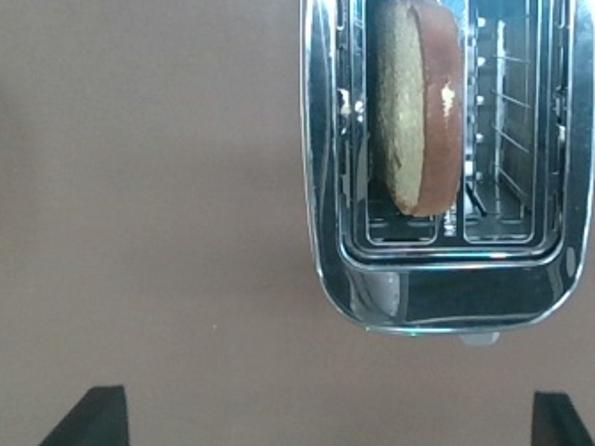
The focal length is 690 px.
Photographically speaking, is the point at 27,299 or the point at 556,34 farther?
the point at 27,299

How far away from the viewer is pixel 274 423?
61.2 centimetres

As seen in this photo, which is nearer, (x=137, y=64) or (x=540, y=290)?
(x=540, y=290)

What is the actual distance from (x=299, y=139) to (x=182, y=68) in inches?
4.17

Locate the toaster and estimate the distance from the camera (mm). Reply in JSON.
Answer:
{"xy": [448, 146], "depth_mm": 299}

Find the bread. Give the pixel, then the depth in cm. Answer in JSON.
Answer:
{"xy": [416, 109], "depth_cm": 30.5}

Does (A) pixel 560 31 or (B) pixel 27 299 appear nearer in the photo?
(A) pixel 560 31

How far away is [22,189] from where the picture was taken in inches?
22.84

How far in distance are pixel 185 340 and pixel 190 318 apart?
2.0 cm

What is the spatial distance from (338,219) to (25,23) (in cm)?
32.5

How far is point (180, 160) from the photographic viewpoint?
55.9 cm

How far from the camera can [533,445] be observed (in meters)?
0.15

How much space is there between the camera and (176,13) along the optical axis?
0.53m

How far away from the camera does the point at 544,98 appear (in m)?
0.35

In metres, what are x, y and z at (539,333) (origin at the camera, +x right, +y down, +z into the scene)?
(0.202, 0.092, 0.565)

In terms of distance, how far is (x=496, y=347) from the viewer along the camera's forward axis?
57.3 centimetres

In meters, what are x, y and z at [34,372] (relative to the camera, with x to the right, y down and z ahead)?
(-0.218, 0.123, 0.622)

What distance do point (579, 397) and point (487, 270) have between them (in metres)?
0.28

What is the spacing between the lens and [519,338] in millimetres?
568
